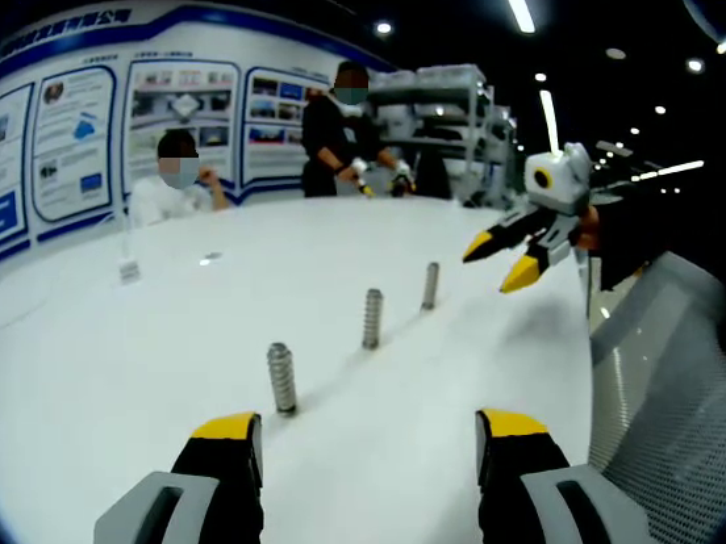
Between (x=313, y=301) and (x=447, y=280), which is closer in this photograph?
(x=313, y=301)

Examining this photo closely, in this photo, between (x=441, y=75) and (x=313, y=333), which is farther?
(x=441, y=75)

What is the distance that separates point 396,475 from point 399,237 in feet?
1.920

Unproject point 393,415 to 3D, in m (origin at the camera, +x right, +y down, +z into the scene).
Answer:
(0.022, 0.104, 0.181)

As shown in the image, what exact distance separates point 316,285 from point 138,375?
0.847ft

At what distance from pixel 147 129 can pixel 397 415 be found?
2.258 metres

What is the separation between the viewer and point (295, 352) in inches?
9.59

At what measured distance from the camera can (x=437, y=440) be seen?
0.159 meters

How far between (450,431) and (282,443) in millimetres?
116

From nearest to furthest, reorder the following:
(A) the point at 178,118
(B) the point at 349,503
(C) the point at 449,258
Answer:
(B) the point at 349,503 < (C) the point at 449,258 < (A) the point at 178,118

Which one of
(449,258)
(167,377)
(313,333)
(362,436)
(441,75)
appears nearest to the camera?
(362,436)

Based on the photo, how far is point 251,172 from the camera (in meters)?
2.179

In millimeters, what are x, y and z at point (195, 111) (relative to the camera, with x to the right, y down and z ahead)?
(-1271, -1247, 1583)

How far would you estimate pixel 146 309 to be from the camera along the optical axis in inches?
11.04

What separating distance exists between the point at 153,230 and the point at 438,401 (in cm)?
90.3

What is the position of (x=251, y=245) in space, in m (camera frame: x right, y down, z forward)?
(-0.233, -0.058, 0.551)

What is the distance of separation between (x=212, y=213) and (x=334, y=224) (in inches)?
20.09

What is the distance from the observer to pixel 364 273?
0.432 metres

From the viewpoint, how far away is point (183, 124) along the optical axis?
1.557m

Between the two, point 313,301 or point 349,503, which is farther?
point 313,301

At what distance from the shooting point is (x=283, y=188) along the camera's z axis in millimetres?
2460

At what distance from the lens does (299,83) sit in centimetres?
217.1

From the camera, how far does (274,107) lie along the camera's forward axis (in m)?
2.095
